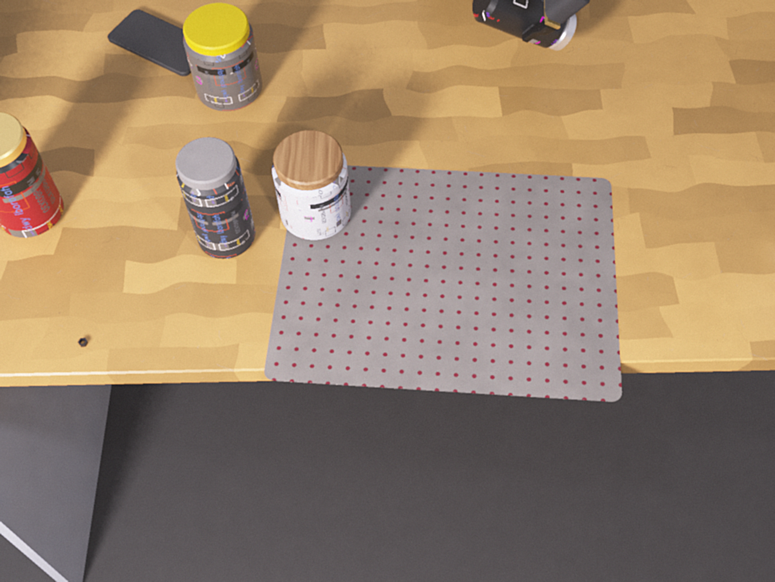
What's the camera depth reading for the jar near [222, 56]?
a: 48 in b: 95 in c: 24 in d: 12 in
a

How far away does pixel [18, 199] sit from the point where this was shot?
a: 45 in b: 28 in
a

What is the distance between the camera and pixel [193, 162]?
a: 63 in b: 144 in c: 95 in d: 42 in
d

Tell me the distance between the camera and pixel [31, 188].
a: 89 in b: 45 in
b

Checking: how far is pixel [492, 227] from my camera right now?
a: 31 in b: 47 in c: 21 in
b

Between pixel [224, 82] and pixel [193, 162], how far is it?
a: 5 in b: 9 in
b

